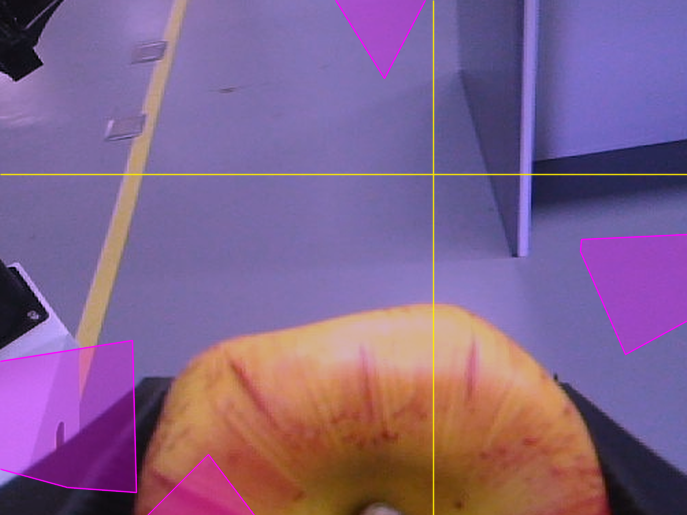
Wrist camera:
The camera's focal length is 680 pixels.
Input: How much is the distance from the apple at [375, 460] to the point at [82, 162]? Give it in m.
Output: roughly 2.17 meters
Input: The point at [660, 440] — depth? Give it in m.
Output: About 1.18 meters from the camera.
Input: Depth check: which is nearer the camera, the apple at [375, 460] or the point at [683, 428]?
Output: That would be the apple at [375, 460].
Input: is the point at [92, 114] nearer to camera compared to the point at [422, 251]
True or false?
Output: false
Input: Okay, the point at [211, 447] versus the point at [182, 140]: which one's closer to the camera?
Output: The point at [211, 447].
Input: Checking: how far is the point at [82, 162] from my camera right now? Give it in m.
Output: It's roughly 2.08 meters from the lens.
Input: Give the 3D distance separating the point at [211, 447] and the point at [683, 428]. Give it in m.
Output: 1.30 meters
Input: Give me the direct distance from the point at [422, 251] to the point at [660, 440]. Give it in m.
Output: Looks like 0.65 meters.
